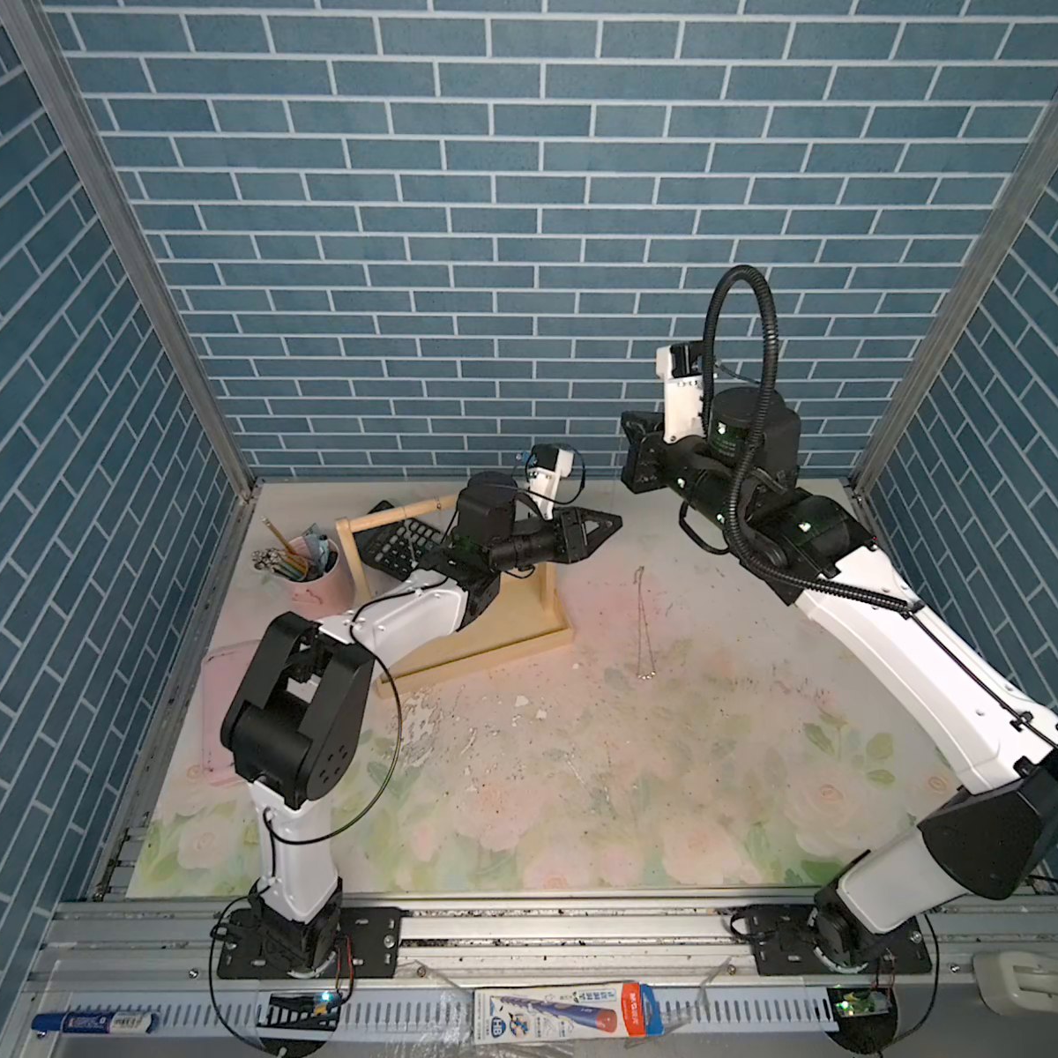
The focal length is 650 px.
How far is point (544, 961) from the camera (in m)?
0.746
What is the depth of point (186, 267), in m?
0.947
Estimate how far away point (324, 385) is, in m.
1.096
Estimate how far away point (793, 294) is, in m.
0.977
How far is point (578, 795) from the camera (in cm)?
86.6
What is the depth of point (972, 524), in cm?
97.3
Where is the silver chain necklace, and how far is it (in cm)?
(645, 657), 99.9 cm
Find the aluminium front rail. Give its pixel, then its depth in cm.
(124, 951), 76.6 cm
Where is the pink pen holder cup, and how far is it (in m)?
(314, 574), 0.944 m
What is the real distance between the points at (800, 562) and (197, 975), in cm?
78.4
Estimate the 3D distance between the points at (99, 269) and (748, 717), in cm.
107.9
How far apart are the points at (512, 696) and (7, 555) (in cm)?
63.2
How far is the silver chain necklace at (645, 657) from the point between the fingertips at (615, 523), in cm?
26.1
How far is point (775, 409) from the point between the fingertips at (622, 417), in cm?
22.1
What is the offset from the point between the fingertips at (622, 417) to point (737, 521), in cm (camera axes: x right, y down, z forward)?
6.6, 12.0, -18.9
